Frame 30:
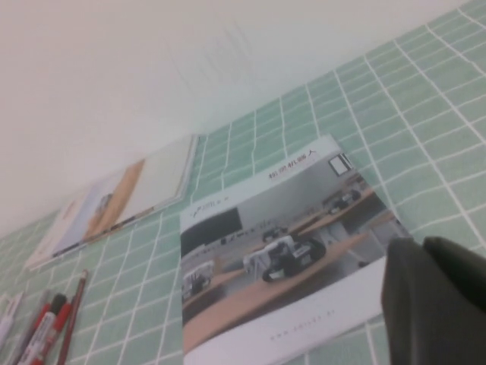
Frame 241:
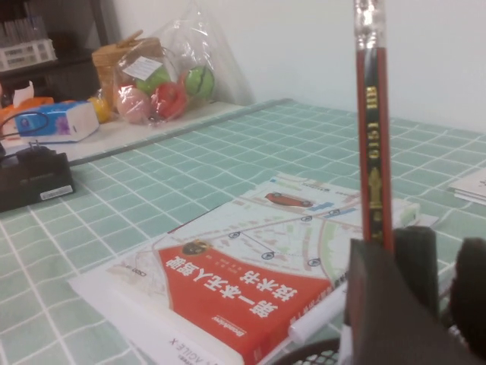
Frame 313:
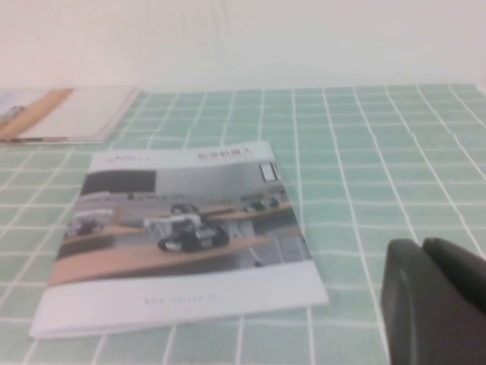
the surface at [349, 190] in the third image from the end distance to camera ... 18 inches
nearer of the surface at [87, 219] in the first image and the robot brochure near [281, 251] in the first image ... the robot brochure near [281, 251] in the first image
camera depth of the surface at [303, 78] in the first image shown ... 29 inches
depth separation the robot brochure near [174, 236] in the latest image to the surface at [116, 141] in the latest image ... 8 inches
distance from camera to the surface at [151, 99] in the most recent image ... 29 inches
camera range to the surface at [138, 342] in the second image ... 14 inches
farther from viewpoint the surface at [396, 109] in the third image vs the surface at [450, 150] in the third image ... the surface at [396, 109] in the third image
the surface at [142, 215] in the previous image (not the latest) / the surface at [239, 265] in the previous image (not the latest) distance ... 7 inches
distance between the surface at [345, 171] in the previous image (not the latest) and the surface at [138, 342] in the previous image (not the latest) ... 13 inches
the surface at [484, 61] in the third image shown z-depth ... 27 inches
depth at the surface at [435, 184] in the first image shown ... 16 inches
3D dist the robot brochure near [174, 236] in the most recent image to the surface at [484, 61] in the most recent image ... 22 inches
